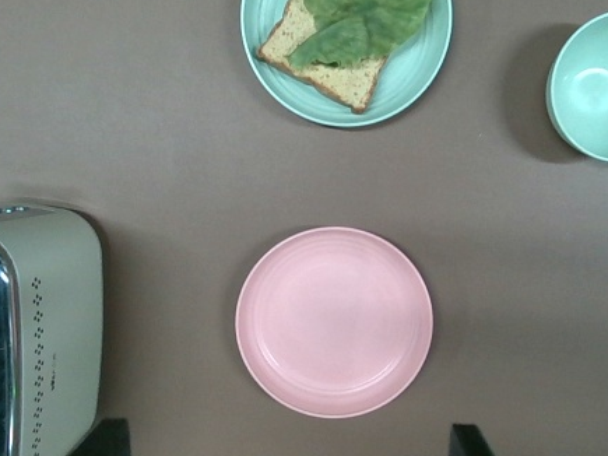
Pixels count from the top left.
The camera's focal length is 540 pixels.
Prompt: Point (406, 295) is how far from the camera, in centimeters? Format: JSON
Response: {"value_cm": 55.8}

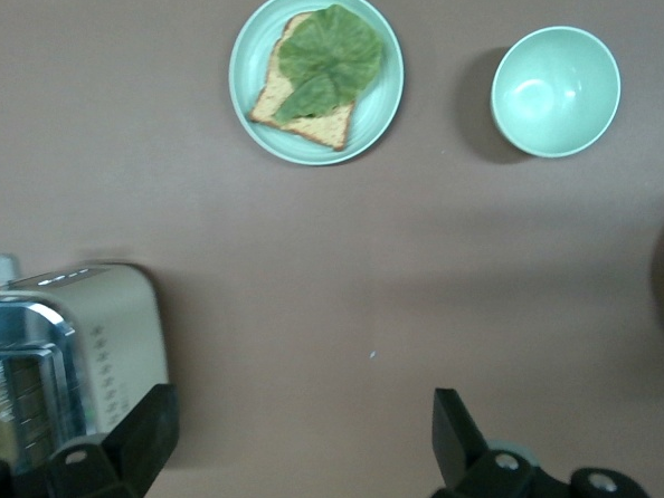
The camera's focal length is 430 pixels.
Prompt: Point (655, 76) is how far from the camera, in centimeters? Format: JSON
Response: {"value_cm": 50.0}

